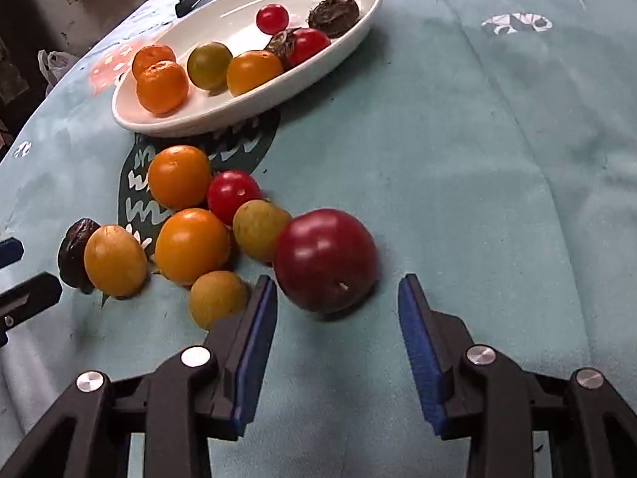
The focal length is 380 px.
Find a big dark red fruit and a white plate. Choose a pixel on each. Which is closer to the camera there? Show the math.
Big dark red fruit: at (326, 259), depth ≈ 12.6 cm
White plate: at (333, 47), depth ≈ 21.6 cm
Comparison: 12.6 < 21.6
Answer: big dark red fruit
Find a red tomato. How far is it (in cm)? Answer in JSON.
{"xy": [233, 193], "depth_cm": 17.5}
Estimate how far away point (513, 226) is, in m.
0.141
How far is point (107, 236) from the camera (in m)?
0.170
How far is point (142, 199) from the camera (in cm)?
23.1
